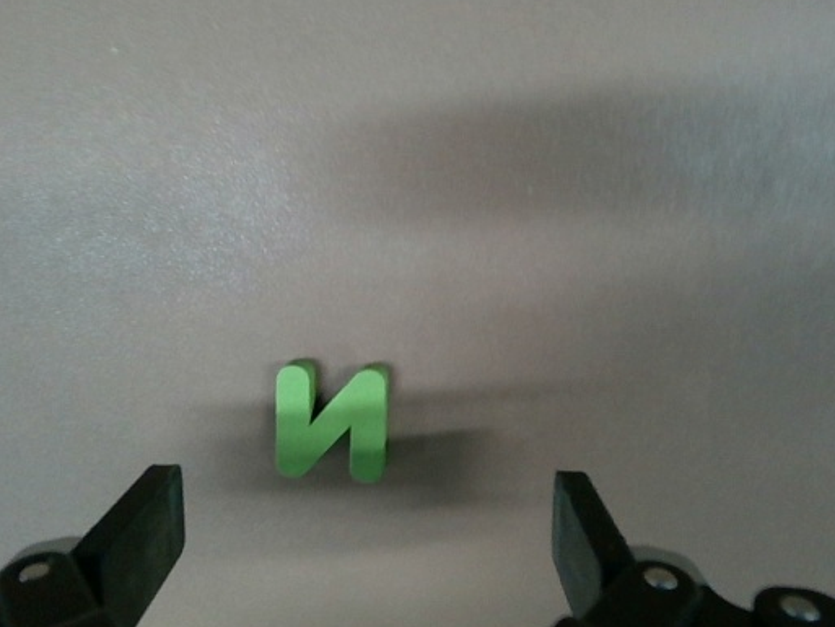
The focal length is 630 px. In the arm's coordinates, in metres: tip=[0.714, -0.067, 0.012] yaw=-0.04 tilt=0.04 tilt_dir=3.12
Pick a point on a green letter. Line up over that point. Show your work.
Green letter: at (358, 411)
Spot straight below the gripper: (372, 486)
Gap right in the image ≈ -0.003 m
Gap up in the image ≈ 0.021 m
Image right, in the arm's axes = (cos(yaw), sin(yaw)) = (cos(-0.04), sin(-0.04)) = (0.999, -0.040)
Image up, in the arm's axes = (-sin(yaw), cos(yaw)) = (0.040, 0.999)
Move = gap right × image right + gap up × image up = -0.003 × (0.999, -0.040) + 0.021 × (0.040, 0.999) = (-0.002, 0.021) m
Goal = tip + move = (0.714, -0.067) + (-0.002, 0.021) = (0.712, -0.046) m
Distance to move = √((-0.002)² + 0.021²) = 0.021 m
Lined up to begin with (within 0.02 m)? 0.021 ≥ 0.02, so no
